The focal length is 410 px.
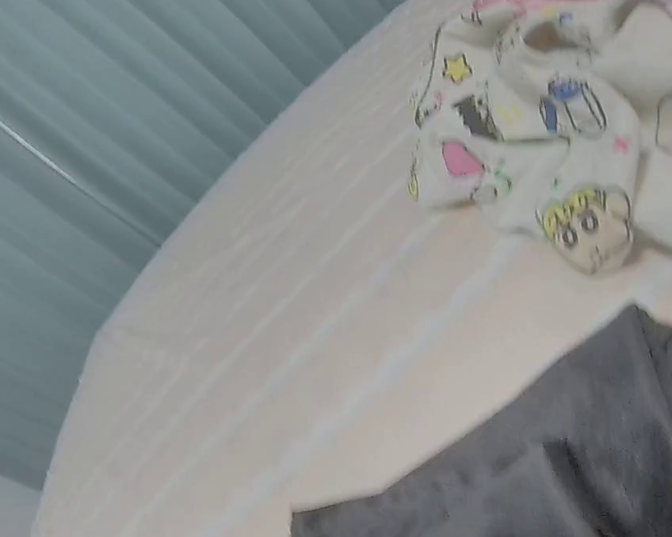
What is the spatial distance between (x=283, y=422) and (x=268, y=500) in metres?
0.05

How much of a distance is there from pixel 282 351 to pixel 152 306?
0.59 meters

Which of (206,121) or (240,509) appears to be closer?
(240,509)

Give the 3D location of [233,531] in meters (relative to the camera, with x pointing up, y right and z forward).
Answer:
(-0.161, -0.070, 0.225)

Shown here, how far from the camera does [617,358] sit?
4.60 inches

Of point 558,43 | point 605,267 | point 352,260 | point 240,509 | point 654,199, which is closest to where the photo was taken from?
point 654,199

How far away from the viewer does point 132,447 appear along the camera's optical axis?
43.6 centimetres

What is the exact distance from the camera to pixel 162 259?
108.1cm

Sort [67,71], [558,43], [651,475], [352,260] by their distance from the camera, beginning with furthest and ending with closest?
[67,71], [352,260], [558,43], [651,475]

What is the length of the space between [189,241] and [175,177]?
0.69m

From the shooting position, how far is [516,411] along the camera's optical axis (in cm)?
13.6

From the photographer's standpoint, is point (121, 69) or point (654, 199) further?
point (121, 69)

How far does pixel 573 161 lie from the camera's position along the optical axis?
0.17 metres

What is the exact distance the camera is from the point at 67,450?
74.4 cm

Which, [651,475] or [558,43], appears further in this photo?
[558,43]

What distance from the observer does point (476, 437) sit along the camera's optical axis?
0.14 meters

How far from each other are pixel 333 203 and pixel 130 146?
128.2cm

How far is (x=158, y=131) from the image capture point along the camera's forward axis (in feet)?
4.66

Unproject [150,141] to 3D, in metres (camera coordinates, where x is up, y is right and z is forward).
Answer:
(0.461, -0.654, 1.426)

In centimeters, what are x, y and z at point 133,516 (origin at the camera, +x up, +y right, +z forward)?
(-22.9, -20.7, 33.9)

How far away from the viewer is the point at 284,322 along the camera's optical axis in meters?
0.34

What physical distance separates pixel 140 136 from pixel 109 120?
0.12m

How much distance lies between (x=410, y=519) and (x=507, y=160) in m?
0.18
